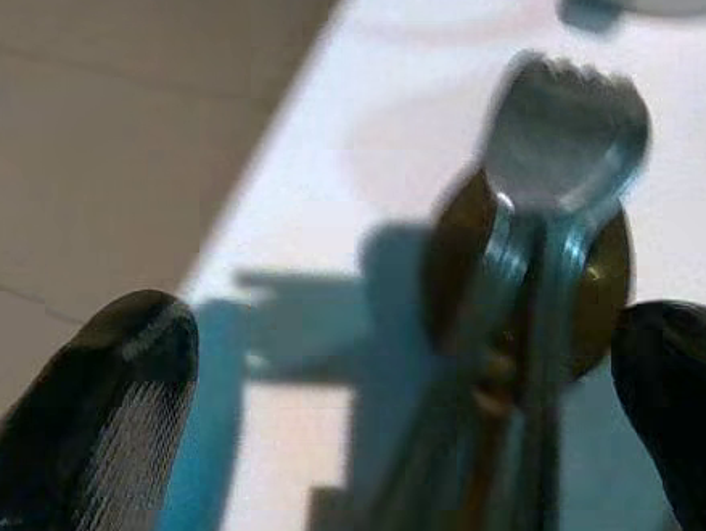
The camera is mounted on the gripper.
Input: What is the depth value of the point at 275,271? Give it in centimeters. Reply in plain English.
Output: 14.2 cm.
Input: What is the depth value of the point at 110,485? Give it in centimeters. Reply in plain English.
Output: 6.8 cm.
Input: What is the depth value of the point at 554,185? Give it in centimeters. Reply in plain English.
Output: 12.6 cm.
Input: What is the depth value of the point at 555,303? Give it in centimeters. Reply in plain English.
Output: 12.0 cm.
Input: What is the depth value of the point at 664,383? Give it in centimeters. Reply in plain English.
Output: 8.6 cm.
Input: What is the depth value of the point at 270,292? Give it in centimeters. Reply in plain English.
Output: 13.8 cm.
Input: How far does the point at 668,63 lie from the point of view of this shot? Give it in centimeters. Reply in plain English.
Output: Estimated at 17.9 cm.
Input: I want to know how far the point at 555,303 is from the point at 270,292. Give it in centimeters. Reply in plain English.
Output: approx 5.8 cm
